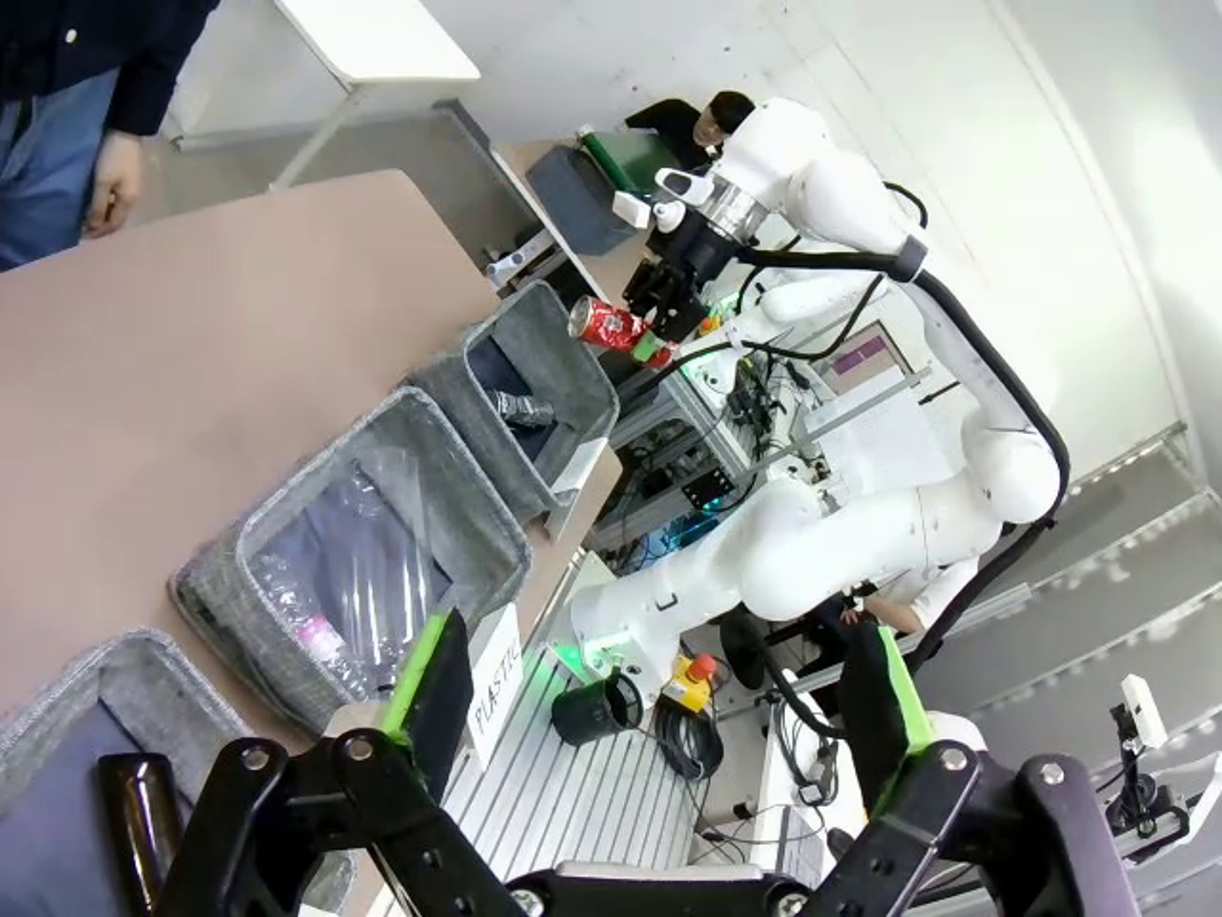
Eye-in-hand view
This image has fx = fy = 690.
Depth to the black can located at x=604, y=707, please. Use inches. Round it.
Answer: 35
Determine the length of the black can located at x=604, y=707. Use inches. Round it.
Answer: 5
